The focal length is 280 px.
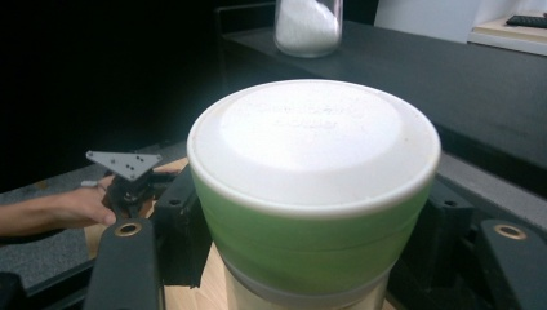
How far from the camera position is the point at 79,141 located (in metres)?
1.257

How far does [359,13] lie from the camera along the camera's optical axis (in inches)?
46.78

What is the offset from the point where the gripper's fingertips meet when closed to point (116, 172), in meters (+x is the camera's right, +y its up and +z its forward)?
(-0.214, -0.014, 0.254)

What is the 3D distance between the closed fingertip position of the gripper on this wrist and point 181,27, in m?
1.342

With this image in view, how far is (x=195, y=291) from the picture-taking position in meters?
0.413

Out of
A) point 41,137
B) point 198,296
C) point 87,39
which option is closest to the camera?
point 198,296

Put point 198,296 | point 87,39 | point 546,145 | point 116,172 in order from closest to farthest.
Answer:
point 546,145 < point 116,172 < point 198,296 < point 87,39

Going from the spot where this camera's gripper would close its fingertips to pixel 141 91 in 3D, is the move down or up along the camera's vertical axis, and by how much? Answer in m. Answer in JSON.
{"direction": "up", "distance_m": 0.310}

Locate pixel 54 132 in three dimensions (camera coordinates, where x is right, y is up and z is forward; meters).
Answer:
(-0.937, 0.101, 1.196)

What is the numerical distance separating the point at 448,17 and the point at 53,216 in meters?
1.522

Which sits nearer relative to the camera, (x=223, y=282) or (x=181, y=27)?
(x=223, y=282)

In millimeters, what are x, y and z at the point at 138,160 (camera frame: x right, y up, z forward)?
(-183, -7, 382)

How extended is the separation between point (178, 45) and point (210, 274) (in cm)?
114.2

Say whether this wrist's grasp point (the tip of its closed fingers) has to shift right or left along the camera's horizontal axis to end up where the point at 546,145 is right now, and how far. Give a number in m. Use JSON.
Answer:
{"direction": "right", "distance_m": 0.177}

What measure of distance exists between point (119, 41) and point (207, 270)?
1103 millimetres

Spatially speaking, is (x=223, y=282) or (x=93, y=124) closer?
(x=223, y=282)

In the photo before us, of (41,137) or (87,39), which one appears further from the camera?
(41,137)

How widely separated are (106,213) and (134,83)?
1.054 metres

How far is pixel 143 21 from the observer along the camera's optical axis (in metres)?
1.160

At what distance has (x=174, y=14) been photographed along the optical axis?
1207 millimetres

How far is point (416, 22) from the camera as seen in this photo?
1340 mm

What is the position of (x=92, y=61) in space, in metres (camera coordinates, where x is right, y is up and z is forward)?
(-0.739, 0.388, 1.140)

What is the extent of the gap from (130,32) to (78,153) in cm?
60.4

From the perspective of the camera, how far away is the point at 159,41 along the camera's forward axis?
1232mm

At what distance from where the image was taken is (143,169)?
0.374 meters

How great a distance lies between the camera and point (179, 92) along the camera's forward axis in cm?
140.3

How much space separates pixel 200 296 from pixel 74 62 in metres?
1.141
